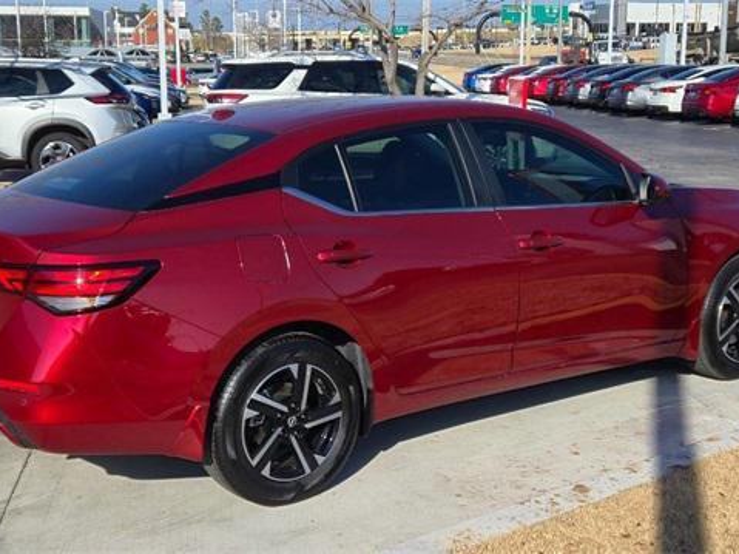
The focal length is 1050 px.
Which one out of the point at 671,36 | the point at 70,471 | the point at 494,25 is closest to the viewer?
the point at 70,471

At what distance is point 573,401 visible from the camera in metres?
5.70

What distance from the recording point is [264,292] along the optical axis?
161 inches

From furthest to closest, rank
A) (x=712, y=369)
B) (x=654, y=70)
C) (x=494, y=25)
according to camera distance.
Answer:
(x=494, y=25), (x=654, y=70), (x=712, y=369)

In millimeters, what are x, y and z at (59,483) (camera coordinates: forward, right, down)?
(4556, -1345, 897)

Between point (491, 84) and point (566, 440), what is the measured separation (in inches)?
1643

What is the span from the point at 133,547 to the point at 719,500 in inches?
90.7

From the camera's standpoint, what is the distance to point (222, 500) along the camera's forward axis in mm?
4384

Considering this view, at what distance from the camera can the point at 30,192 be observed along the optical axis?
15.1 feet

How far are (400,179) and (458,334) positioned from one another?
74 centimetres

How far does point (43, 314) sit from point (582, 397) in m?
3.11

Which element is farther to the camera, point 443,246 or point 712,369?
point 712,369

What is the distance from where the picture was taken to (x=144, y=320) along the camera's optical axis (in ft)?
12.7

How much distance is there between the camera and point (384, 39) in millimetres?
15800

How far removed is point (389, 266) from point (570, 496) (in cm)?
122

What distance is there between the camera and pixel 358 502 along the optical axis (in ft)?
14.4

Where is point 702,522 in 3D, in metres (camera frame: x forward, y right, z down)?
(4.03, 1.27, 0.93)

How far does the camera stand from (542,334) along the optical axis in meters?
5.03

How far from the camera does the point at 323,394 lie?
438cm

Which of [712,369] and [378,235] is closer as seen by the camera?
[378,235]

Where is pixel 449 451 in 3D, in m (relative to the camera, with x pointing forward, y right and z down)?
(4.95, 0.38, 0.82)

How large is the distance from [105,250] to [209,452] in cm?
91

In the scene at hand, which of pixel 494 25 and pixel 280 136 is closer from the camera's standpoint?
pixel 280 136
